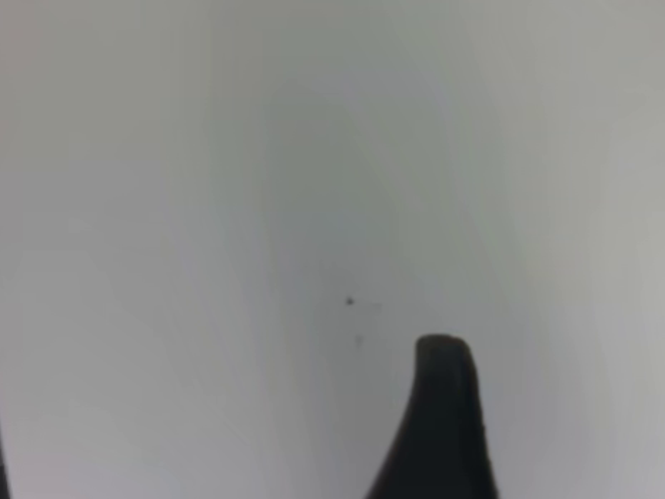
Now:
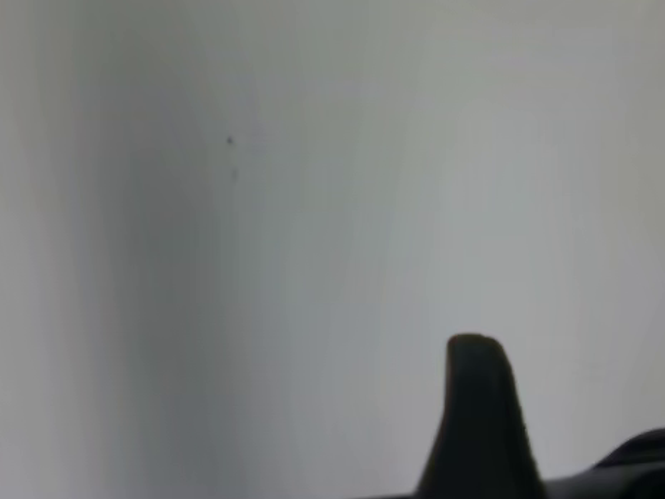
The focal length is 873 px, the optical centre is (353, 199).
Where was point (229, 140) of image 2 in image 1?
[358, 302]
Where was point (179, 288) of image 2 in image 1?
[323, 476]
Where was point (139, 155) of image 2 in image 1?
[268, 331]
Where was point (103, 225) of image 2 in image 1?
[238, 412]
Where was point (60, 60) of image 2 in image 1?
[184, 245]
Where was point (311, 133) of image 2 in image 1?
[445, 282]
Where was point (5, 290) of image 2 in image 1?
[145, 498]
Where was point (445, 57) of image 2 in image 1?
[582, 176]
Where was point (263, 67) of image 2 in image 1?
[385, 219]
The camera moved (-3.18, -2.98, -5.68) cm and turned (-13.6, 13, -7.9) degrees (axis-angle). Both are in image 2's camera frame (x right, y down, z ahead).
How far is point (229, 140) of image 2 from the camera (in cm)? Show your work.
Match in image 1: (358, 302)
Lens distortion: small
Without the rotation = (358, 302) rotated by (13.6, -13, 7.9) degrees = (156, 79)
Disparity in x = 156 - 229 = -73 px
Pixels from centre = 156 - 353 = -197 px
Depth = (focal length * move right - pixels from centre * move ahead) / disparity = (873 * (-3.18) - (-197) * (-5.68)) / (-73) = (-2776.14 - 1118.96) / (-73) = -3895.1 / (-73) = 53.4 cm
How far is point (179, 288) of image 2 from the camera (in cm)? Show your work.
Match in image 1: (323, 476)
Lens distortion: small
Without the rotation = (323, 476) rotated by (13.6, -13, 7.9) degrees = (101, 246)
Disparity in x = 101 - 179 = -78 px
Pixels from centre = 101 - 353 = -252 px
Depth = (focal length * move right - pixels from centre * move ahead) / disparity = (873 * (-3.18) - (-252) * (-5.68)) / (-78) = (-2776.14 - 1431.36) / (-78) = -4207.5 / (-78) = 53.9 cm
